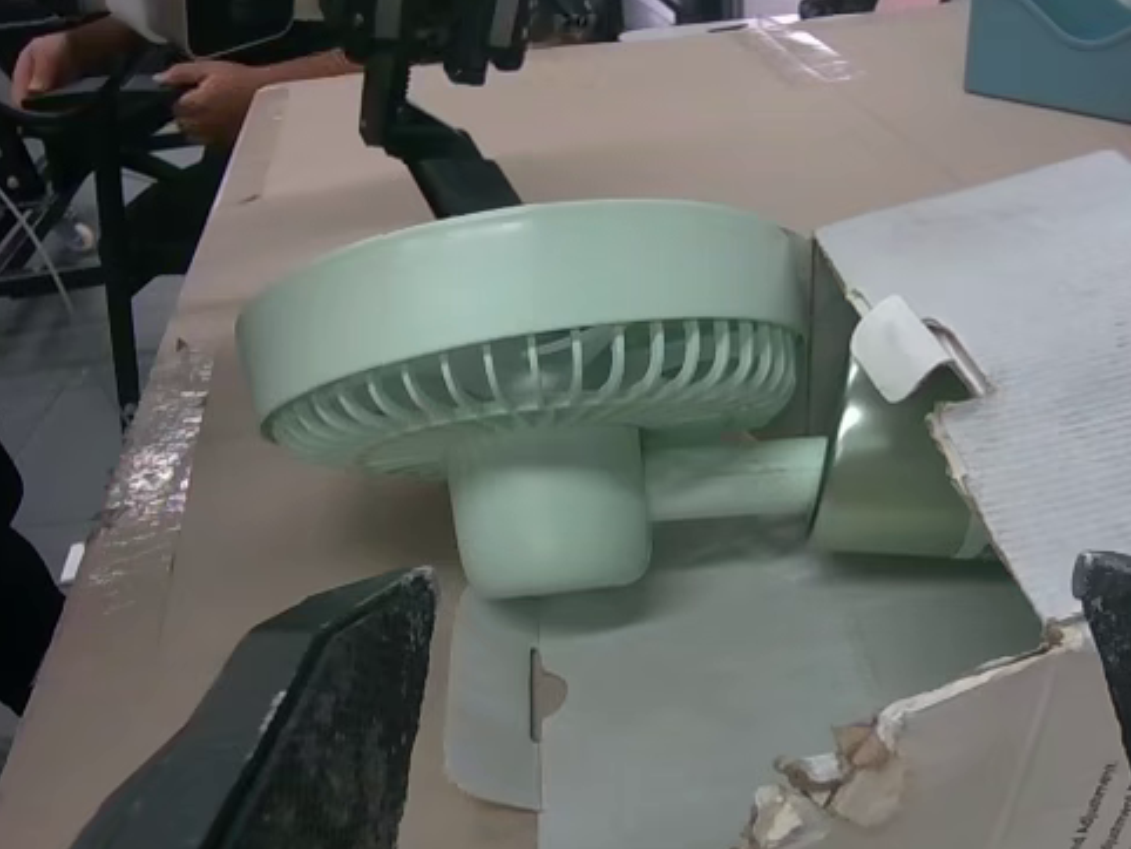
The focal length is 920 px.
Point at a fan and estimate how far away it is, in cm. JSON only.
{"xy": [554, 360], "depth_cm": 18.2}
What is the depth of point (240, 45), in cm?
25.2
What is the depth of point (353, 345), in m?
0.181
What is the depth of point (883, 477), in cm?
21.0
